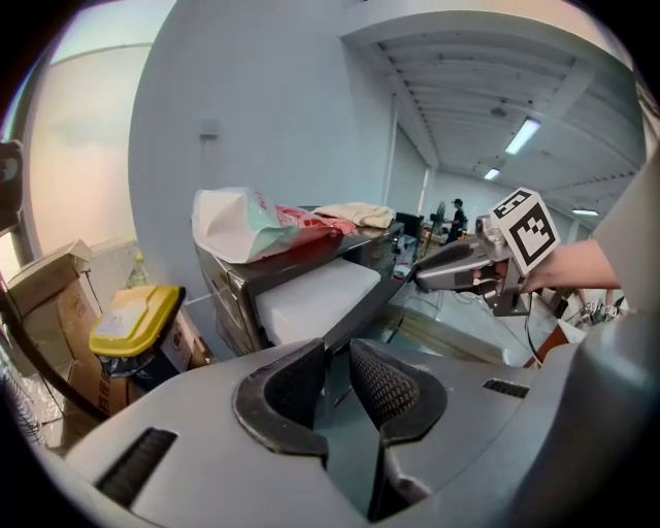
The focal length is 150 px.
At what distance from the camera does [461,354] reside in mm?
1128

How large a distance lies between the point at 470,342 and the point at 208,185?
8.228 ft

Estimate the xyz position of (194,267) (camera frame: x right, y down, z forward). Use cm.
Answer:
(-72.4, 2.4, 64.8)

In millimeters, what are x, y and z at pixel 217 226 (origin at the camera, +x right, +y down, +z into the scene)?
(-144, -45, 163)

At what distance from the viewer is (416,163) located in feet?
10.13

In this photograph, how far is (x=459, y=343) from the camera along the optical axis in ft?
4.12

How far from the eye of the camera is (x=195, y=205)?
0.19 meters

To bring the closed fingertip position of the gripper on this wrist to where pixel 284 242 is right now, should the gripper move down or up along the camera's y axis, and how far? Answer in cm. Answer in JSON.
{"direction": "up", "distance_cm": 7.9}

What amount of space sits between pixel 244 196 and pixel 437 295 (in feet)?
8.94

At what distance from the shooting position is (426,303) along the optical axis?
196.8 cm

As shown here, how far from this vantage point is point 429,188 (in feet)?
13.17

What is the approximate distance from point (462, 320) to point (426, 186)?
13.243 feet

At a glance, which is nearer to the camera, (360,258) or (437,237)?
(360,258)

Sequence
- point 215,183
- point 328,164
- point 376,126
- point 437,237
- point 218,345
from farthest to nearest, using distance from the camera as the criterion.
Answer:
point 437,237
point 376,126
point 328,164
point 218,345
point 215,183

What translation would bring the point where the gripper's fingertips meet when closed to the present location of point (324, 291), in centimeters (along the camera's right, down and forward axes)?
(-1.9, -2.3, 5.7)

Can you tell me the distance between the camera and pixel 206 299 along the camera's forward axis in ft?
1.97

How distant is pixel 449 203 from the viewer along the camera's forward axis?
3842 mm

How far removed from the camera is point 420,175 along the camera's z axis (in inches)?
138.31

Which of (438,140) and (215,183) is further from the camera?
(438,140)

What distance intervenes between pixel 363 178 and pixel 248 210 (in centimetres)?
167.7

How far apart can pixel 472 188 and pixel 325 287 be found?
556.0 centimetres

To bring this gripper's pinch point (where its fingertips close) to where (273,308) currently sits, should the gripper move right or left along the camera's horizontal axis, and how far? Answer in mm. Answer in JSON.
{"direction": "left", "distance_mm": 73}

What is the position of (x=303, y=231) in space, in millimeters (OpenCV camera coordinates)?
(-41, -42, 203)

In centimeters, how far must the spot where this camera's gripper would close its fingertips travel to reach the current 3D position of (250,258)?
12.6

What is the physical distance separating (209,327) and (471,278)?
100.2 centimetres

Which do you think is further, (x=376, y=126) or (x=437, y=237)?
(x=437, y=237)

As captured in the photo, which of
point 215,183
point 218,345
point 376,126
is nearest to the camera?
point 215,183
